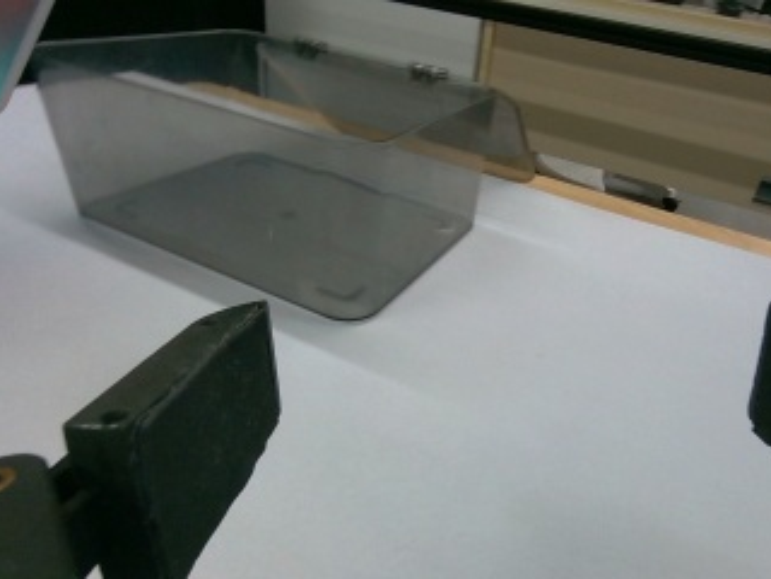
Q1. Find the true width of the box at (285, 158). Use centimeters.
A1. 25.4 centimeters

